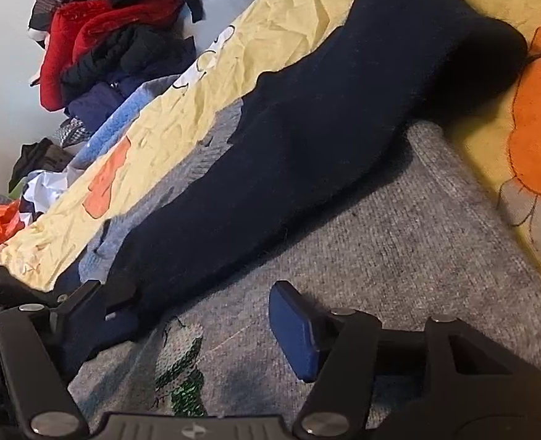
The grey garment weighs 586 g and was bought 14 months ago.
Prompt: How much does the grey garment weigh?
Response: 586 g

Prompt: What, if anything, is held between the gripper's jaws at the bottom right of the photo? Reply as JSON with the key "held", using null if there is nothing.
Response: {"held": null}

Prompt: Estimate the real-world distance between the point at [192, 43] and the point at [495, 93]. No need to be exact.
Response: 1.70 metres

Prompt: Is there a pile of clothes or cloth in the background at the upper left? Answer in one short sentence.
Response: Yes, there is a heap of fabric items at the upper left.

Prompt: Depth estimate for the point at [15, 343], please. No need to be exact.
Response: 0.07 metres

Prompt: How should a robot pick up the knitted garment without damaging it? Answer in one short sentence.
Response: Pinch a fold of the fabric gently and lift slowly so the knit doesn't snag or stretch.

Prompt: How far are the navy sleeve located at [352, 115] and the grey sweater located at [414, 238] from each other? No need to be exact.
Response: 0.07 metres

